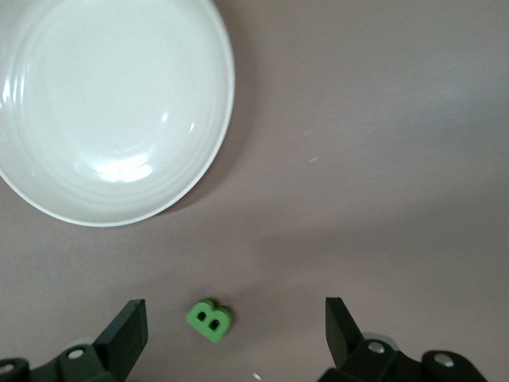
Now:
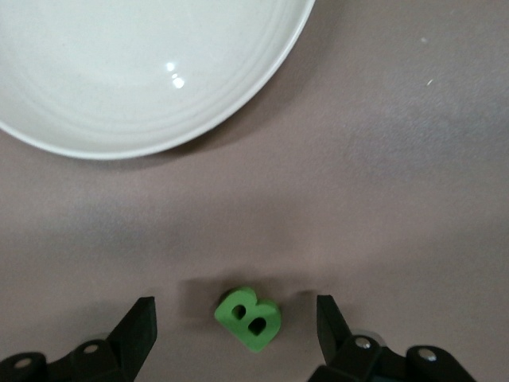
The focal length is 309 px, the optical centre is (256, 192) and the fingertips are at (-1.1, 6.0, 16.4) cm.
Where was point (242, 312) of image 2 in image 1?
[203, 316]
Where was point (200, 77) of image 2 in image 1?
[165, 164]
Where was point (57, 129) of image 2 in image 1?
[75, 206]
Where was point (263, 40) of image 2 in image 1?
[203, 142]
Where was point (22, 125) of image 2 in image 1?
[52, 206]
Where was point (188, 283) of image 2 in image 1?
[167, 299]
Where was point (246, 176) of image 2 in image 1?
[201, 227]
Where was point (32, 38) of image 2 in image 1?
[53, 143]
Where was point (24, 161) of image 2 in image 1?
[55, 228]
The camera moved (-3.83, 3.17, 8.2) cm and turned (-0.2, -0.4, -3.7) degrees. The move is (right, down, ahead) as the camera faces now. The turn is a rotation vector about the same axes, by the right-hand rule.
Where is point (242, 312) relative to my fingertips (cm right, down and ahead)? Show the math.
In image 1: (203, 316)
Lens distortion: small
Without the rotation = (203, 316) rotated by (0.2, 0.4, 3.7) degrees = (197, 311)
Shift in x = 197 - 242 = -45 px
Pixels from centre = 197 - 256 = -59 px
Depth = (focal length · move right - pixels from centre · move ahead) / shift = (309 · (-3.83) - (-59) · 8.2) / (-45) = (-1183.47 - (-483.8)) / (-45) = -699.67 / (-45) = 15.5 cm
Right of the camera = (x - centre x) · depth / focal length = (242 - 256) · 15.5 / 309 = -0.7 cm
Down from the camera = (y - centre y) · depth / focal length = (312 - 192) · 15.5 / 309 = 6.0 cm
Offset = (right, down, depth) - fingertips = (-0.7, 6.0, 15.5) - (-1.1, 6.0, 16.4) = (0.4, 0.0, -0.9) cm
Between the fingers? yes
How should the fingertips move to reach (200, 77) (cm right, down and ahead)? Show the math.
In image 1: (165, 164)
Lens distortion: small
Without the rotation = (165, 164) rotated by (0.2, 0.4, 3.7) degrees = (169, 157)
Shift in y = 157 - 77 = 80 px
Pixels from centre = 157 - 192 = -35 px
Depth = (focal length · move down - pixels from centre · move ahead) / shift = (309 · 3.17 - (-35) · 8.2) / 80 = (979.53 - (-287)) / 80 = 1266.53 / 80 = 15.8 cm
Right of the camera = (x - centre x) · depth / focal length = (200 - 256) · 15.8 / 309 = -2.9 cm
Down from the camera = (y - centre y) · depth / focal length = (77 - 192) · 15.8 / 309 = -5.9 cm
Offset = (right, down, depth) - fingertips = (-2.9, -5.9, 15.8) - (-1.1, 6.0, 16.4) = (-1.8, -11.9, -0.6) cm
Between the fingers? no
